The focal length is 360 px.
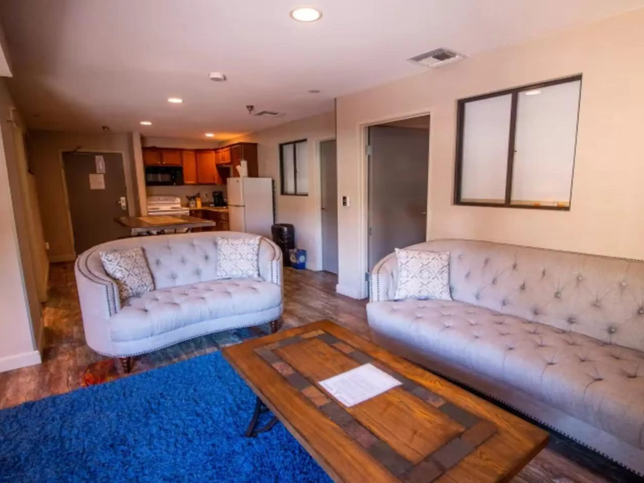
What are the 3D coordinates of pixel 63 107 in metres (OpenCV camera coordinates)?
(-3.08, -1.60, 4.53)

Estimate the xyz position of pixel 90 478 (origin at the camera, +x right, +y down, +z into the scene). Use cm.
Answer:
(-106, 110, 174)

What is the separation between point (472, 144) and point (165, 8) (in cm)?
232

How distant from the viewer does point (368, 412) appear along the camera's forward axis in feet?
4.49

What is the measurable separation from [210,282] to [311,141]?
2828mm

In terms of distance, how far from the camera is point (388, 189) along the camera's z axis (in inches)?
172

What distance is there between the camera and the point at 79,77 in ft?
10.7

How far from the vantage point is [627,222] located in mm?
2047

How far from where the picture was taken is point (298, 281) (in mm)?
5096

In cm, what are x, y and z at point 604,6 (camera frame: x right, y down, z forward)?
(157, -130, 191)

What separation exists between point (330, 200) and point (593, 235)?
3.51 metres

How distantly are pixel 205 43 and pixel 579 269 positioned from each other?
2.80 m

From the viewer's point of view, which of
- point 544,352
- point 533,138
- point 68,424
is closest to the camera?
point 544,352

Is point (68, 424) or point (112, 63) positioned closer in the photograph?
point (68, 424)

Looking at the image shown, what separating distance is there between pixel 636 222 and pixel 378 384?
1.82 metres

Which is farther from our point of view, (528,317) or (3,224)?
(3,224)

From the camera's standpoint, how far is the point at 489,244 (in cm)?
265

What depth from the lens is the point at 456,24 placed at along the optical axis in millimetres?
2159

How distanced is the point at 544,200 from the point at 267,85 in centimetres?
264

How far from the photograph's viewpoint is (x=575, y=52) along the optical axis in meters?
2.17

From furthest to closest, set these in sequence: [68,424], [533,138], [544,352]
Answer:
[533,138] > [68,424] > [544,352]

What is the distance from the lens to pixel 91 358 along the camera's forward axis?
9.75ft

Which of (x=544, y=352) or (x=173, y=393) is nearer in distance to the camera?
(x=544, y=352)
